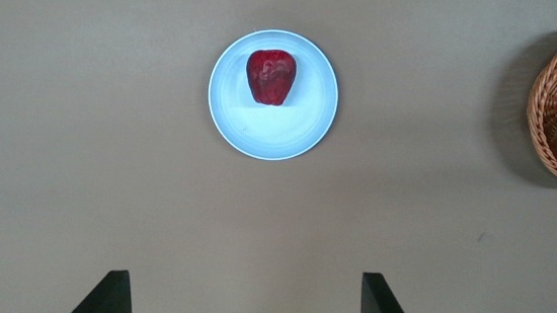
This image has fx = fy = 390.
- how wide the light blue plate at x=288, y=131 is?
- about 19.9 cm
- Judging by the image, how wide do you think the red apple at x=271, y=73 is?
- about 6.9 cm
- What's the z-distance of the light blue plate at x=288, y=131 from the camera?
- about 63.2 cm
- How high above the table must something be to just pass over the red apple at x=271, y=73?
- about 6.9 cm
